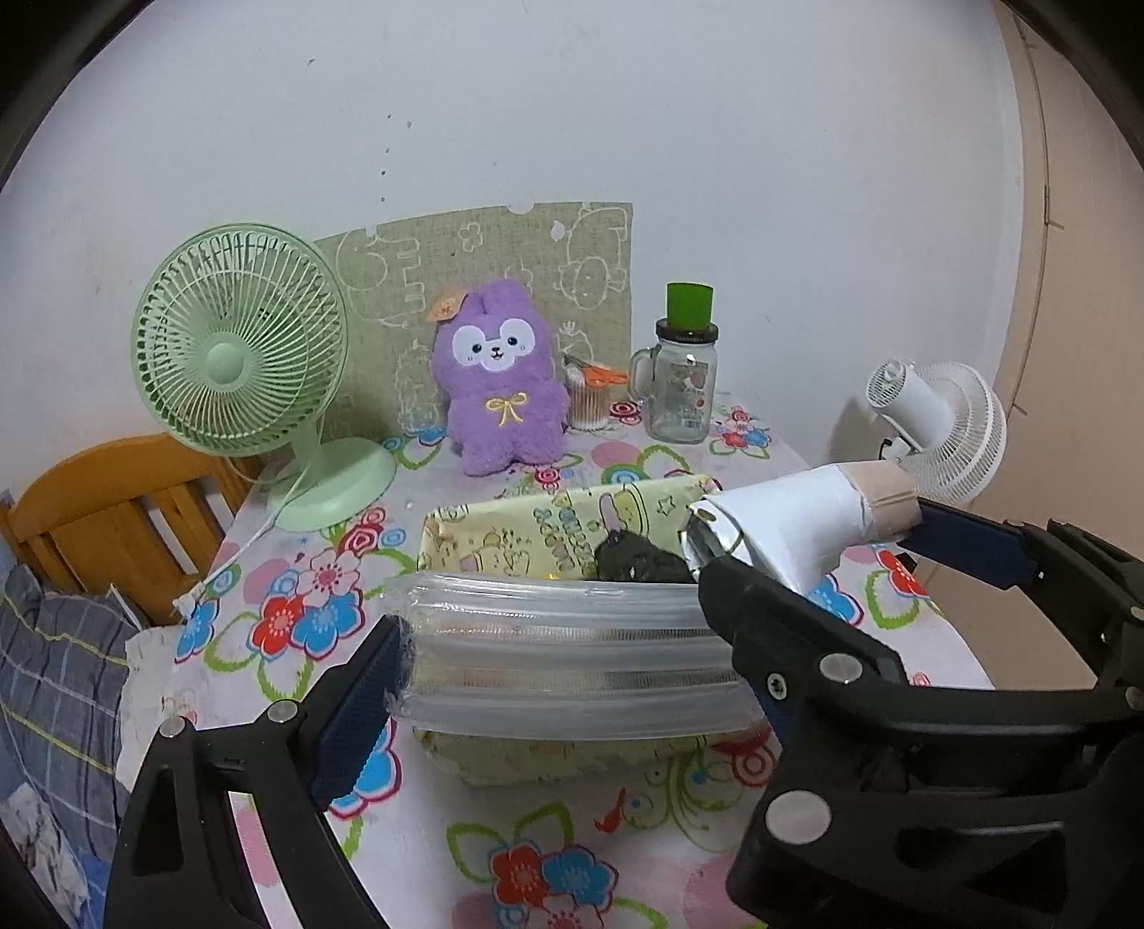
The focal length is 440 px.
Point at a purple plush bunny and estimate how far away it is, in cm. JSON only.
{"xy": [494, 349], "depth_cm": 44.7}
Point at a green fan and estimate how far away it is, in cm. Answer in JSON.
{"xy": [240, 340], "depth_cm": 25.1}
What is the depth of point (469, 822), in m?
0.200
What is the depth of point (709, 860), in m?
0.176
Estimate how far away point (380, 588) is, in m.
0.351
